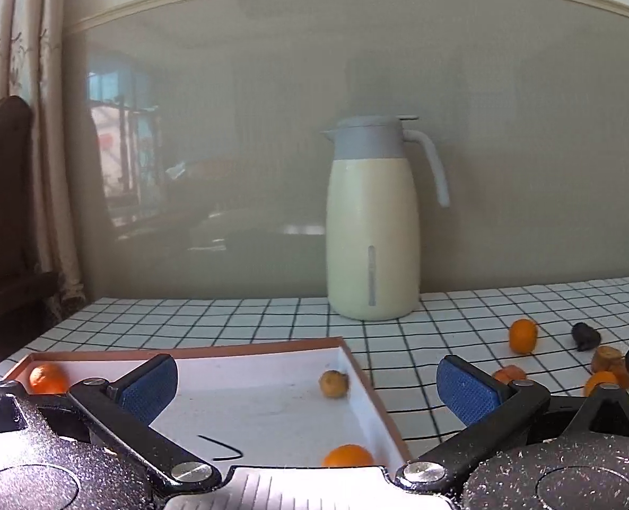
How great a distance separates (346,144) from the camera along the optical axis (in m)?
0.507

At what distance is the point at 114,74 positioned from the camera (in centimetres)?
61.9

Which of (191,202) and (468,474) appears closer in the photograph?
(468,474)

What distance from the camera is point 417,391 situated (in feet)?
1.170

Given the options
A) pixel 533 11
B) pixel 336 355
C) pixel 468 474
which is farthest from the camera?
pixel 533 11

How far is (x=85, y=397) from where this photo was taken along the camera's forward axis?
0.266 ft

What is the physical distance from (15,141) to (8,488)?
74.9 centimetres

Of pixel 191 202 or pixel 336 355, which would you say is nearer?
pixel 336 355

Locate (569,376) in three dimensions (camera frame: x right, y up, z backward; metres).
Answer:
(0.265, -0.124, -0.335)

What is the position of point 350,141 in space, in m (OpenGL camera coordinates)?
(0.047, 0.148, -0.503)

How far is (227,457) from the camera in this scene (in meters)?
0.269

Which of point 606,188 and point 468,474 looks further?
point 606,188

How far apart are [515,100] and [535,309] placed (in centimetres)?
35.3

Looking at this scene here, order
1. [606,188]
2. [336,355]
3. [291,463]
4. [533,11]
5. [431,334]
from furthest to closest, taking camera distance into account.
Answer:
[606,188] → [533,11] → [431,334] → [336,355] → [291,463]

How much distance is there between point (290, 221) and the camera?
654 millimetres

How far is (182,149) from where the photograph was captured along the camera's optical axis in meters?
0.642

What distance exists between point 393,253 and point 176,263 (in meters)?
0.390

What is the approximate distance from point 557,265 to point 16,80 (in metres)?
1.100

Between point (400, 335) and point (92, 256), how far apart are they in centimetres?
58.9

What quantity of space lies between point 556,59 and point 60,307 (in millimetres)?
1048

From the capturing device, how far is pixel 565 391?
1.024 ft

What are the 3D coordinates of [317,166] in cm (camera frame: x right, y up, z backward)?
(0.6, 14.4, -63.4)

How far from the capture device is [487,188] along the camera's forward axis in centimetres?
62.0
